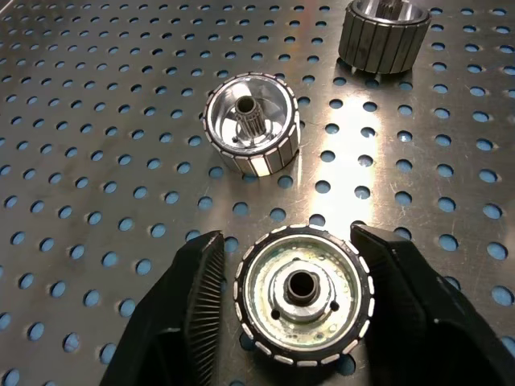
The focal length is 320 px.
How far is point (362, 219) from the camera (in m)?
0.116
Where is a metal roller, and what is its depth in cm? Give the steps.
Position in the image: (383, 32)
Opposite edges: (343, 27), (420, 43)
Apparent size = sqrt((420 - 343)**2 + (43 - 27)**2) = 79 px
Real size ~ 3.5 cm
Depth = focal length * real size / apparent size = 320 * 3.5 / 79 = 14.2 cm
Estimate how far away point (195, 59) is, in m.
0.174
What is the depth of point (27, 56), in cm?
19.6
